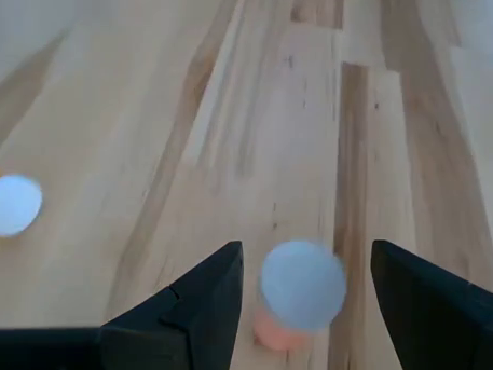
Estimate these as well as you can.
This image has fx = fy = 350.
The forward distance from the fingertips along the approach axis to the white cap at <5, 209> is 0.041 metres.
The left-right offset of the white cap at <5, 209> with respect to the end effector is 0.129 metres left.
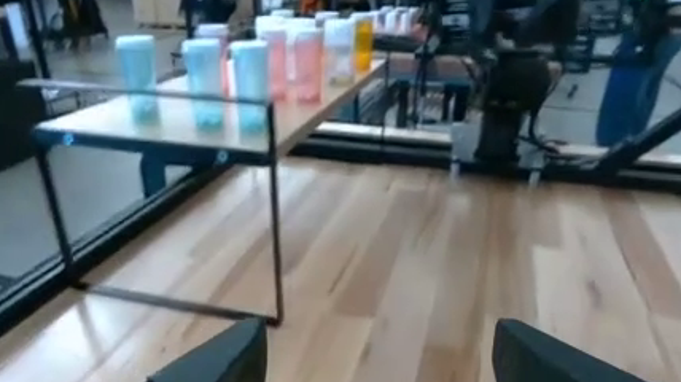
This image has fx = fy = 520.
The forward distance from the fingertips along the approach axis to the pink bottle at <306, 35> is 0.386 metres.
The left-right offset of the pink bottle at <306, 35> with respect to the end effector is 0.044 metres left.
